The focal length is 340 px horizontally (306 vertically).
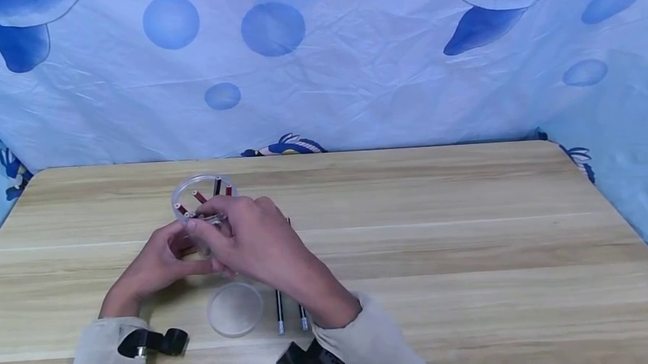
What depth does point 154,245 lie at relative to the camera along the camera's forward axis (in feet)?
1.35

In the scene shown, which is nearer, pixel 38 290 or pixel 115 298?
pixel 115 298

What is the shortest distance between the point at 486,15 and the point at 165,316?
0.62 meters

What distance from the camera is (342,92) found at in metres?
0.56

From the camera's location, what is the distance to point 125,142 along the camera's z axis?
56.6 cm

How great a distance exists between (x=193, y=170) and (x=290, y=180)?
187 millimetres

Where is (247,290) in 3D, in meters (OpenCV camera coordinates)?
(-0.107, 0.167, 0.463)

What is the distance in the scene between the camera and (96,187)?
0.57m

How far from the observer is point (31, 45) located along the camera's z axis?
39.4cm

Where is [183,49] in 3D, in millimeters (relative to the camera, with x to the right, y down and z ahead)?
(-194, -204, 439)

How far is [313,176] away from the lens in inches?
24.41

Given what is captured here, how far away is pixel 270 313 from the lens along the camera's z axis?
44.8 cm

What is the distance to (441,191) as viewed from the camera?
1.981 ft

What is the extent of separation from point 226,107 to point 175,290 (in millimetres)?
319

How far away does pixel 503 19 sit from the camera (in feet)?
1.59

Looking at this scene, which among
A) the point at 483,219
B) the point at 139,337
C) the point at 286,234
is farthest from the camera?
the point at 483,219

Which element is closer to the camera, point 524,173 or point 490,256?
point 490,256

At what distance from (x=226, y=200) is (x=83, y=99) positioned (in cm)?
35.8

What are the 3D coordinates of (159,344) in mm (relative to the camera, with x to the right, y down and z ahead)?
(-193, 211, 383)

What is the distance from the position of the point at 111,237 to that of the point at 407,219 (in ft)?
1.56

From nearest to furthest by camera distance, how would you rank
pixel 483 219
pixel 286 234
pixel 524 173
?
pixel 286 234 < pixel 483 219 < pixel 524 173

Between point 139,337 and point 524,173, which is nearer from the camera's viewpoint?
point 139,337

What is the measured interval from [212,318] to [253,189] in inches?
9.37
